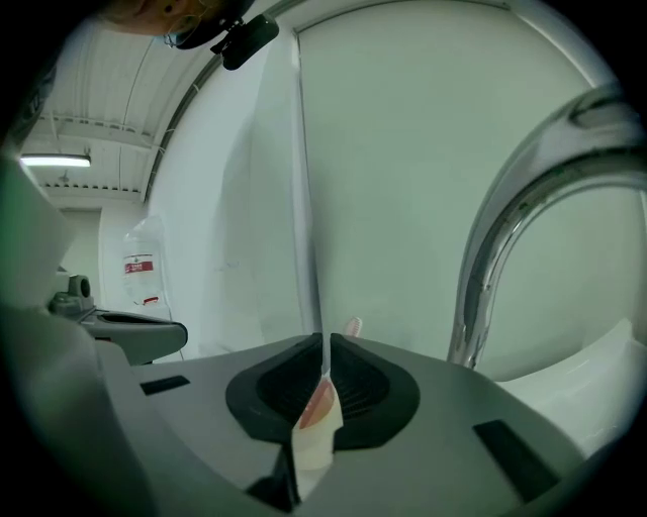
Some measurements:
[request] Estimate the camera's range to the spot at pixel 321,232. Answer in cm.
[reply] approximately 35.4 cm
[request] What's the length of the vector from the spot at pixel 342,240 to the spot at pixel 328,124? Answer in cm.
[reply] approximately 32.6 cm
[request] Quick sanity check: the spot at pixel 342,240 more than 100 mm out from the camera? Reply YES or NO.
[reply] YES
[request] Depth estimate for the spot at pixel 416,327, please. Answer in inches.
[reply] approximately 10.4 in
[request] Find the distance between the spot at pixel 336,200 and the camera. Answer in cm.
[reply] approximately 33.4 cm
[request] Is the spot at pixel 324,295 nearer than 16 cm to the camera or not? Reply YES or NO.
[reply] NO
